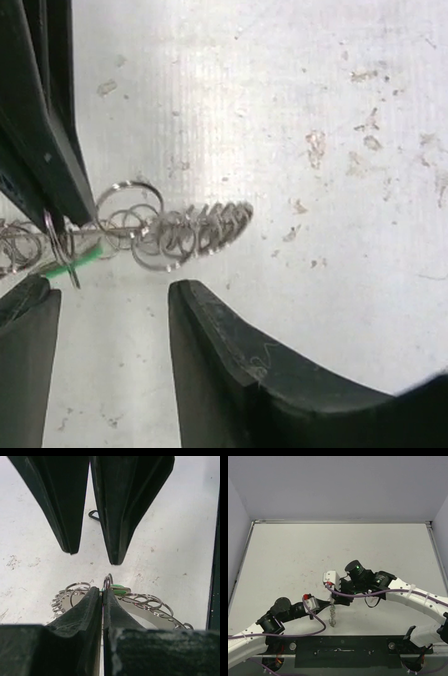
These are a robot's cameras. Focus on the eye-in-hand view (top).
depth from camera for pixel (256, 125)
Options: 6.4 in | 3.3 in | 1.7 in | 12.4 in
12.4 in
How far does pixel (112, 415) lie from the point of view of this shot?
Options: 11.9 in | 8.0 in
11.9 in
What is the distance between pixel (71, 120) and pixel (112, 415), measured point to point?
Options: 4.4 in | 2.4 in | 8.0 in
8.0 in
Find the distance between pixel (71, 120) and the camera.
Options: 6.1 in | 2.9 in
6.1 in
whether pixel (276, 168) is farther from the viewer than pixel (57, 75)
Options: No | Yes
Yes
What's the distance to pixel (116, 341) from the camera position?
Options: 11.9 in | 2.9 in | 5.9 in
11.9 in
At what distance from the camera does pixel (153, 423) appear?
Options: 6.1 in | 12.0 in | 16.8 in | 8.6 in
12.0 in
